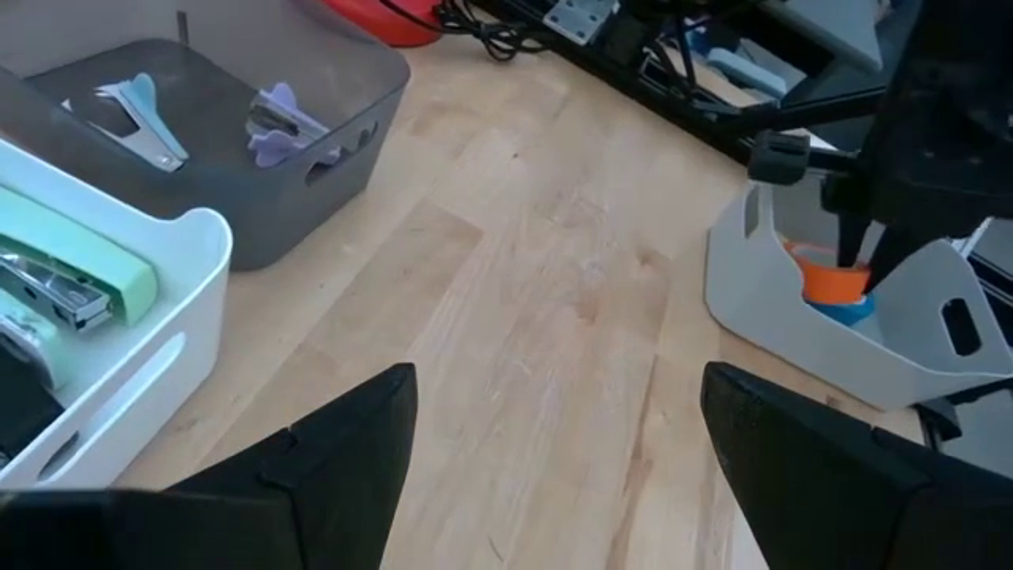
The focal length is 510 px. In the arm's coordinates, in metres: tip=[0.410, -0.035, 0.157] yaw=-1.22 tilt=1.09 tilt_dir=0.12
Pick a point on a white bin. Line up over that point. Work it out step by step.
White bin: pixel (121, 379)
Going straight down, the gripper lands at: (393, 548)
Gap right in the image ≈ -0.103 m
Gap up in the image ≈ 0.023 m
Image right, in the arm's axes = (cos(yaw), sin(yaw)) = (cos(-1.22), sin(-1.22)) = (0.344, -0.939)
Image up, in the arm's axes = (-sin(yaw), cos(yaw)) = (0.939, 0.344)
Move = gap right · image right + gap up · image up = -0.103 · (0.344, -0.939) + 0.023 · (0.939, 0.344) = (-0.014, 0.105) m
Target = tip + move = (0.410, -0.035) + (-0.014, 0.105) = (0.396, 0.070) m
Distance to move = √((-0.014)² + 0.105²) = 0.106 m
Lined up before the move (within 0.02 m)? 0.106 ≥ 0.02, so no
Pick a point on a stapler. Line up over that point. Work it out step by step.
Stapler: pixel (86, 284)
Going straight down, the gripper lands at: (393, 548)
Gap right in the image ≈ -0.148 m
Gap up in the image ≈ 0.084 m
Image right, in the arm's axes = (cos(yaw), sin(yaw)) = (cos(-1.22), sin(-1.22)) = (0.344, -0.939)
Image up, in the arm's axes = (-sin(yaw), cos(yaw)) = (0.939, 0.344)
Move = gap right · image right + gap up · image up = -0.148 · (0.344, -0.939) + 0.084 · (0.939, 0.344) = (0.028, 0.168) m
Target = tip + move = (0.410, -0.035) + (0.028, 0.168) = (0.438, 0.133) m
Distance to move = √(0.028² + 0.168²) = 0.170 m
Lined up before the move (within 0.02 m)? 0.170 ≥ 0.02, so no
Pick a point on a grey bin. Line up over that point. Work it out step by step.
Grey bin: pixel (216, 48)
Going straight down, the gripper lands at: (393, 548)
Gap right in the image ≈ -0.163 m
Gap up in the image ≈ 0.277 m
Image right, in the arm's axes = (cos(yaw), sin(yaw)) = (cos(-1.22), sin(-1.22)) = (0.344, -0.939)
Image up, in the arm's axes = (-sin(yaw), cos(yaw)) = (0.939, 0.344)
Move = gap right · image right + gap up · image up = -0.163 · (0.344, -0.939) + 0.277 · (0.939, 0.344) = (0.204, 0.248) m
Target = tip + move = (0.410, -0.035) + (0.204, 0.248) = (0.614, 0.213) m
Distance to move = √(0.204² + 0.248²) = 0.321 m
Lined up before the move (within 0.02 m)? 0.321 ≥ 0.02, so no
